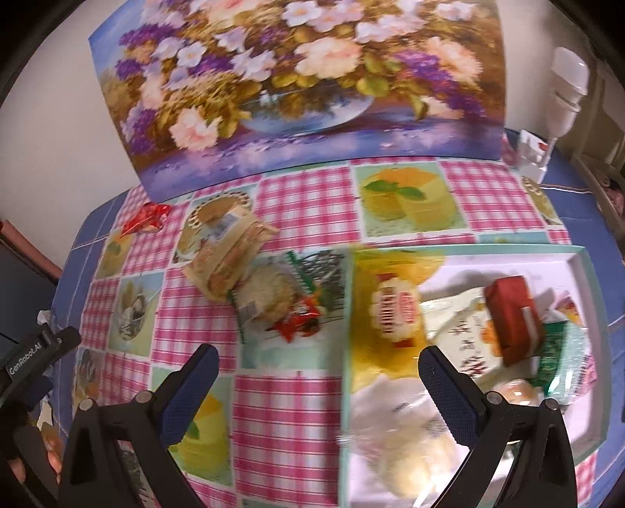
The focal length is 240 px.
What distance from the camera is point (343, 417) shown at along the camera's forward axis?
0.14 metres

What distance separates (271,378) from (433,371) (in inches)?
5.73

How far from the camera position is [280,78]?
0.21m

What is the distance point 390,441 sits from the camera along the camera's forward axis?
11.8 cm

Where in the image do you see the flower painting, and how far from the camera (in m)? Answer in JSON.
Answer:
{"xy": [305, 86], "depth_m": 0.220}

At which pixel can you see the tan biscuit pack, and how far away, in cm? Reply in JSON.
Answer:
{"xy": [231, 258], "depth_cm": 22.1}

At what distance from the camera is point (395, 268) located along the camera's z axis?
15.8 cm

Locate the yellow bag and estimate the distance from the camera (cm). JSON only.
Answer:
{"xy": [395, 309], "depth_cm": 14.9}

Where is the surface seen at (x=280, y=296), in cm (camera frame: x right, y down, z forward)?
(-2.9, 1.7, 19.2)

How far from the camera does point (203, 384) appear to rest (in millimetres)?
85

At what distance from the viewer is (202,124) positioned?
0.838ft

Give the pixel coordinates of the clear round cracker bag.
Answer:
(270,293)

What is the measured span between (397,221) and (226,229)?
17.4 cm

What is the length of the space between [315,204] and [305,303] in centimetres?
12.5

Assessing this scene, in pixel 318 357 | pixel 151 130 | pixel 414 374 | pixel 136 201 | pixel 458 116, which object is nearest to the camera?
pixel 414 374

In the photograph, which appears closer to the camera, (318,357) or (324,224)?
(318,357)

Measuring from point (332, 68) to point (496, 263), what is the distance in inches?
10.93

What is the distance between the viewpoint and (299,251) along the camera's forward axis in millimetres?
243

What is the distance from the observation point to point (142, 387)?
20.6cm

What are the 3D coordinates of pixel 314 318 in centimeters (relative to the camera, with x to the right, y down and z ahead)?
(-0.2, 3.8, 20.8)

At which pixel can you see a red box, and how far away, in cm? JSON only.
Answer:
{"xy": [514, 317], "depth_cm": 14.0}

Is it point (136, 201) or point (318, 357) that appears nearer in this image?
point (318, 357)

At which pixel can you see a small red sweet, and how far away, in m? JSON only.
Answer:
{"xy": [301, 322], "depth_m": 0.198}
